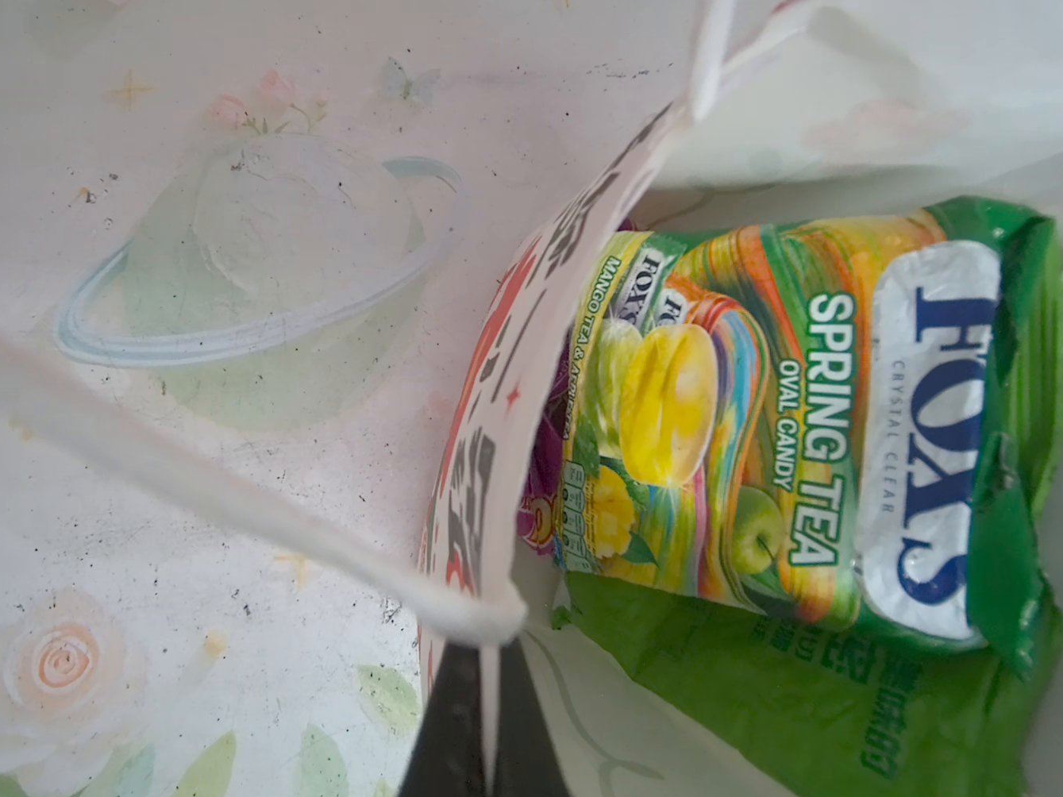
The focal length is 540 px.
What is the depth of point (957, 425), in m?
0.140
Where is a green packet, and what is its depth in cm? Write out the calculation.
Position in the image: (813, 406)
Edge pixels: (778, 617), (848, 218)
Size in pixels = sqrt((848 - 778)^2 + (617 - 218)^2) = 405 px
Physical size: about 11.4 cm
Depth = focal length * physical size / size in pixels = 540 * 11.4 / 405 = 15.2 cm
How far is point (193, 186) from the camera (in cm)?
36.8
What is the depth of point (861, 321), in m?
0.148
